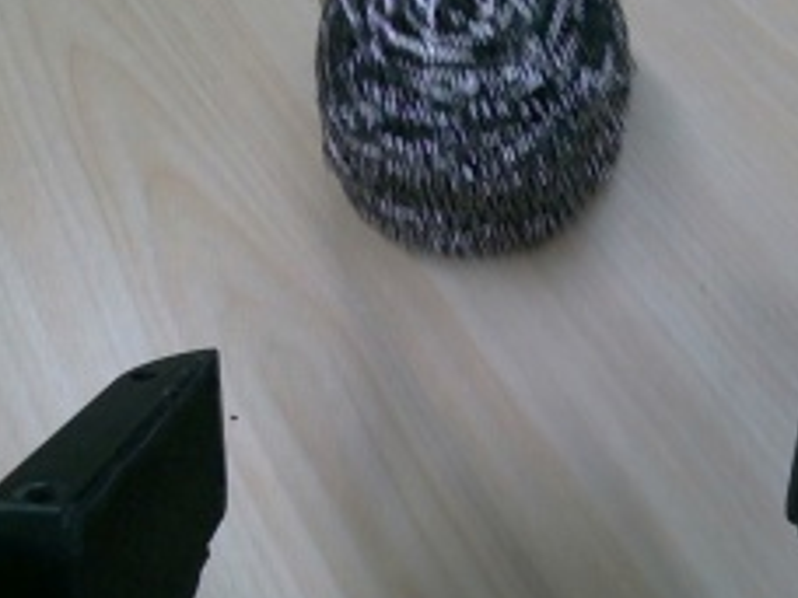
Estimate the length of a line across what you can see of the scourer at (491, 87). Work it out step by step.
True size ≈ 5.4 cm
Opposite edges: (316, 87), (628, 87)
Apparent size = 628 - 316 = 312 px
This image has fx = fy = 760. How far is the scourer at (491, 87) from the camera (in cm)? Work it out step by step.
Depth = focal length · true size / apparent size = 760 · 5.4 / 312 = 13.2 cm
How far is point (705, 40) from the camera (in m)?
0.165
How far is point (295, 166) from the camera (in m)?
0.167
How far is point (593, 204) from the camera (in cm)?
15.7
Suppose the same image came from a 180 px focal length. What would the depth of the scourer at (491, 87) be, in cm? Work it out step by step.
Depth = focal length · true size / apparent size = 180 · 5.4 / 312 = 3.1 cm
